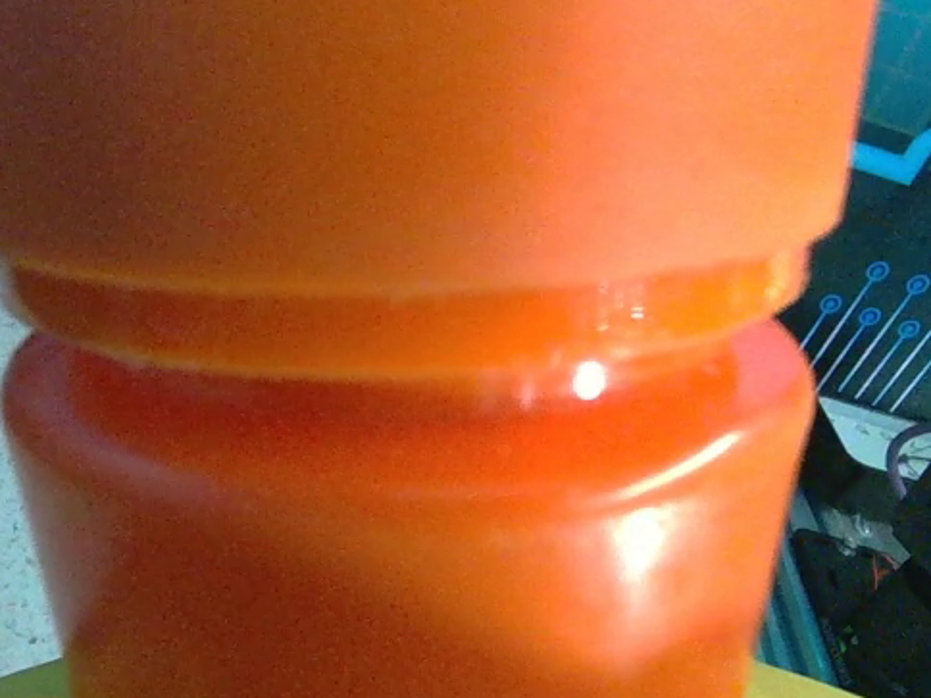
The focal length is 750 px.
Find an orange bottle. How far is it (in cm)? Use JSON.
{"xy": [397, 245], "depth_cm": 4.0}
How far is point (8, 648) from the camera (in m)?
0.319
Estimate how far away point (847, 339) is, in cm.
65.8
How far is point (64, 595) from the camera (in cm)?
5.1
